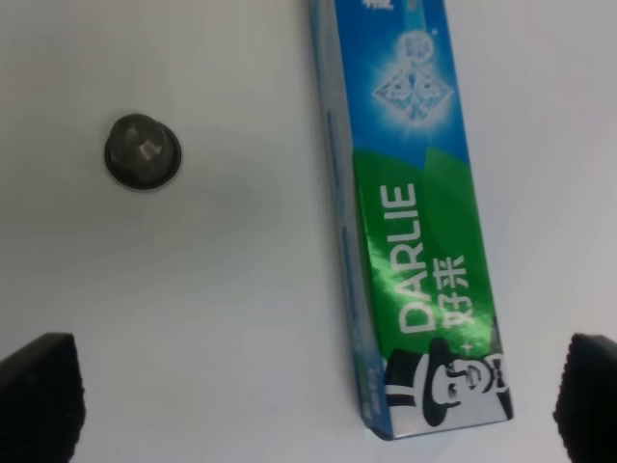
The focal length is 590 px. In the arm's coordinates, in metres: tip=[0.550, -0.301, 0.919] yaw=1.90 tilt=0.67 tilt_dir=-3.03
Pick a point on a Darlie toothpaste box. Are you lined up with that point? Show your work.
Darlie toothpaste box: pixel (427, 346)
Where the gripper would land if lowered vertically: (244, 384)
Gap right in the image: about 0.072 m
Gap up in the image: about 0.015 m
Image right, in the arm's axes = (cos(yaw), sin(yaw)) = (cos(1.90), sin(1.90)) = (-0.323, 0.946)
Image up, in the arm's axes = (-sin(yaw), cos(yaw)) = (-0.946, -0.323)
Move = gap right * image right + gap up * image up = 0.072 * (-0.323, 0.946) + 0.015 * (-0.946, -0.323) = (-0.037, 0.063) m
New position = tip + move = (0.550, -0.301) + (-0.037, 0.063) = (0.513, -0.238) m
Distance to move = sqrt((-0.037)^2 + 0.063^2) = 0.073 m
Lined up (within 0.02 m)? 0.073 >= 0.02, so no
